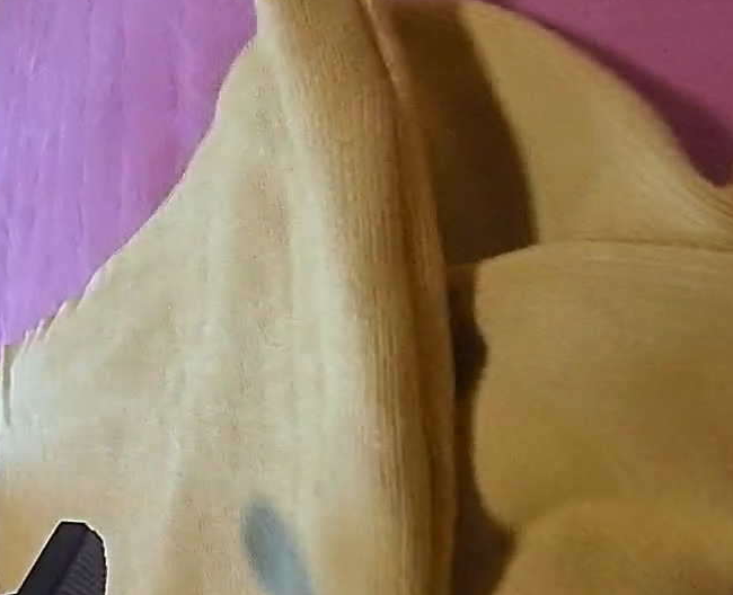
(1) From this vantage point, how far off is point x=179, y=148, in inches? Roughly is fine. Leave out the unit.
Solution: 7
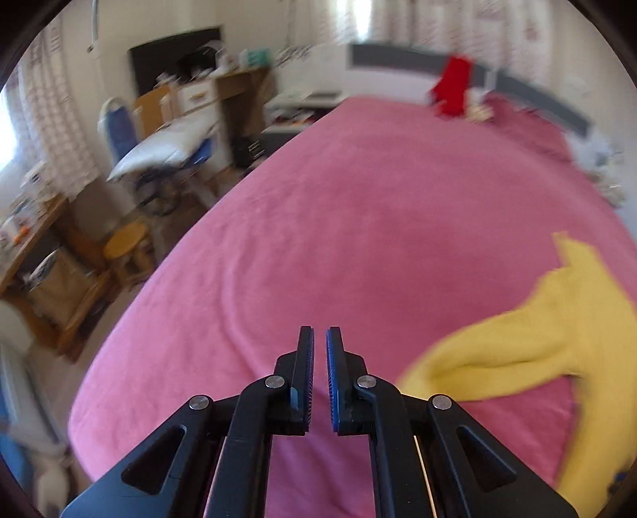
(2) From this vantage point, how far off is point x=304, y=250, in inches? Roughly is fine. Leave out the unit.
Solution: 12
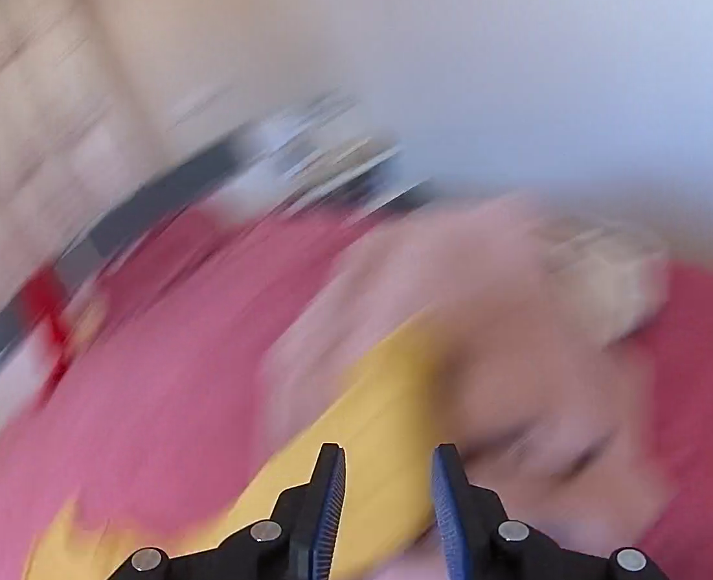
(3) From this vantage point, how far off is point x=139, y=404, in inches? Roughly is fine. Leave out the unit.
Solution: 24
